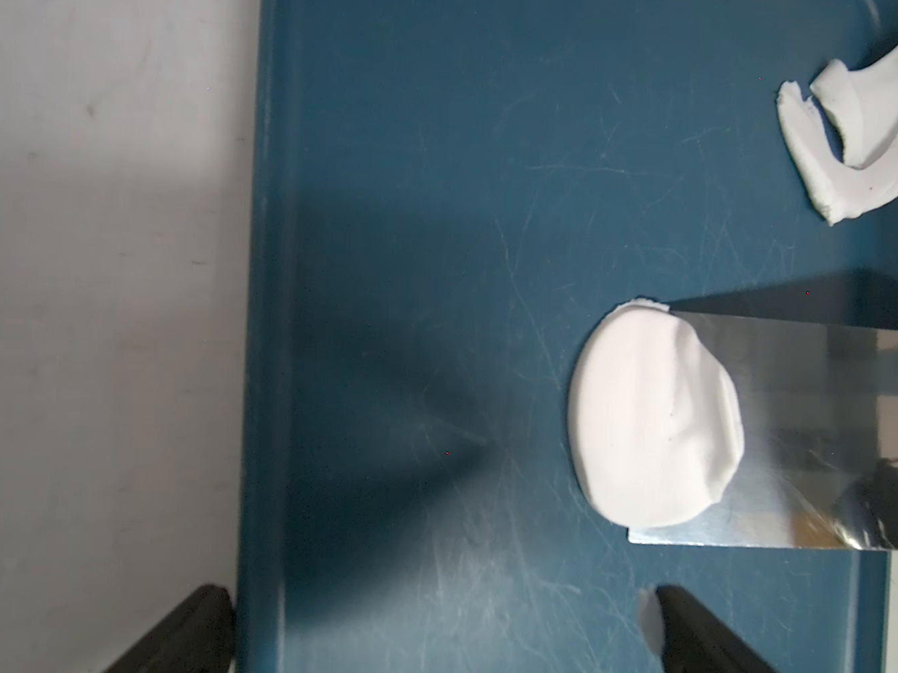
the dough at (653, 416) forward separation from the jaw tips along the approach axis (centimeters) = 5.9
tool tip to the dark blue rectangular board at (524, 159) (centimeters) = 10.7
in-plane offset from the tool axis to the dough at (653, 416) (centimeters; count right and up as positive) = [6.7, 0.3]
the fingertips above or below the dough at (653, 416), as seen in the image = below
